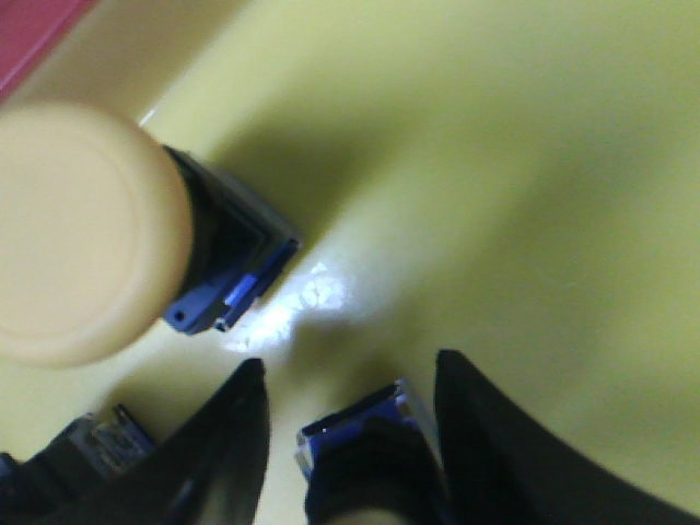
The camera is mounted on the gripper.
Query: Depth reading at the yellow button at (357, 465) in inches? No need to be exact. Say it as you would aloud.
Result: Four inches.
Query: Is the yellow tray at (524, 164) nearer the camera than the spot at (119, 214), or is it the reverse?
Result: The spot at (119, 214).
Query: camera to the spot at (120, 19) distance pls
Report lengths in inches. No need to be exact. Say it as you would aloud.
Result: Five inches.
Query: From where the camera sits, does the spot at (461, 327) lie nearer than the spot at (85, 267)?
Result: No.
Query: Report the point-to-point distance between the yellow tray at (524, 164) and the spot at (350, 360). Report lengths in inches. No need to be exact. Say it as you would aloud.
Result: Three inches.
